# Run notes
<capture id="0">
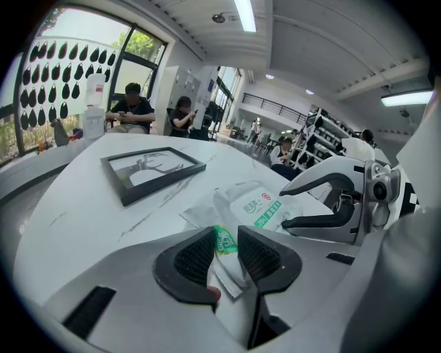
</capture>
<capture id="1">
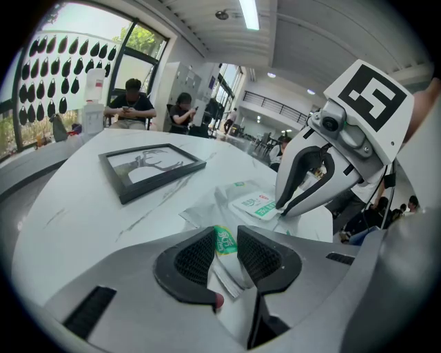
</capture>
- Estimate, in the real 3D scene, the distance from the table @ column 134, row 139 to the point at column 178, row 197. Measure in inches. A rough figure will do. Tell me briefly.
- Straight line: 12 inches.
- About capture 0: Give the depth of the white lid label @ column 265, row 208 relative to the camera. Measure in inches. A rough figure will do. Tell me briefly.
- Roughly 6 inches.
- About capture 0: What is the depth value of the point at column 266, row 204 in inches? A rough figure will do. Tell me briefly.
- Close to 6 inches.
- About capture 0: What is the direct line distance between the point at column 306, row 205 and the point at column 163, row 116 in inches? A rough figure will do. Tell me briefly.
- Close to 100 inches.
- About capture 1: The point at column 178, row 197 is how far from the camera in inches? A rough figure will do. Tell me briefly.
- Estimated at 6 inches.
